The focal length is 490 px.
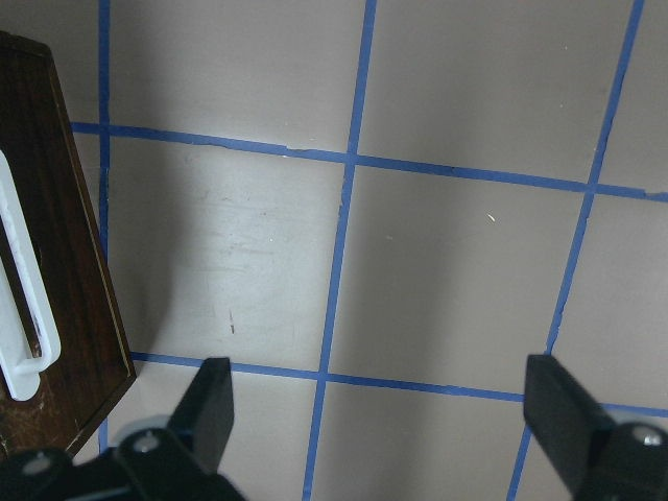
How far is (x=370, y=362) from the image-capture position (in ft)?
1.74

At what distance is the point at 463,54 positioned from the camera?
448 millimetres

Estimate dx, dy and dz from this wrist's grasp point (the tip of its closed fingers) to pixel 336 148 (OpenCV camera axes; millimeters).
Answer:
(-17, -135, 311)

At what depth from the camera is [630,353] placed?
1.725 feet

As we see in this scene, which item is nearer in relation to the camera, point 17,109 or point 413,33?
point 17,109

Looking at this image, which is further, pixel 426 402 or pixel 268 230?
pixel 426 402

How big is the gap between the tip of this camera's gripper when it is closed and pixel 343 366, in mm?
383

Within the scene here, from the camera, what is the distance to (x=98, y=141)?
1.534ft

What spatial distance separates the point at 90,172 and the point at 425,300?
0.36 metres

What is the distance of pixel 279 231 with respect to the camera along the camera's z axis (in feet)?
1.61

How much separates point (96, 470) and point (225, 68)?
1.360ft

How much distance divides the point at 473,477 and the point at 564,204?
329mm

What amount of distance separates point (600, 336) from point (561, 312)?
5.3cm

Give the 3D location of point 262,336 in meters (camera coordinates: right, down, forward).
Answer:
(-0.086, 0.094, 0.522)

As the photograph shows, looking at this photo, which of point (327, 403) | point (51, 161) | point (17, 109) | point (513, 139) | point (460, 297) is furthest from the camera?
point (327, 403)

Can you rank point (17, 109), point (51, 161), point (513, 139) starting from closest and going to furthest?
point (17, 109) → point (51, 161) → point (513, 139)

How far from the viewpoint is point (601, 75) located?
1.481ft

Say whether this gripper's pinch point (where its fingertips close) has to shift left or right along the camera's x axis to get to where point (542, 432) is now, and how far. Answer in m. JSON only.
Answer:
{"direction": "right", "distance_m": 0.043}

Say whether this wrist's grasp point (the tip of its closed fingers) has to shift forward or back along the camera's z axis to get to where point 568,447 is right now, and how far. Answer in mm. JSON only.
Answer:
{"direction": "back", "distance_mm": 42}

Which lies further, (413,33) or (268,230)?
(268,230)

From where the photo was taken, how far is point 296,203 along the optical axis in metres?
0.48

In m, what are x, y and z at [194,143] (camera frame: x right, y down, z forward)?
(-0.142, -0.101, 0.469)

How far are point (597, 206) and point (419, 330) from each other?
218 mm

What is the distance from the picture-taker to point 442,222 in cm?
48.9

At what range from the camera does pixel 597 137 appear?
0.47 meters

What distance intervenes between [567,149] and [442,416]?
313mm

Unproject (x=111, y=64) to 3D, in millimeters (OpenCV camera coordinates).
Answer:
(-214, -171, 450)
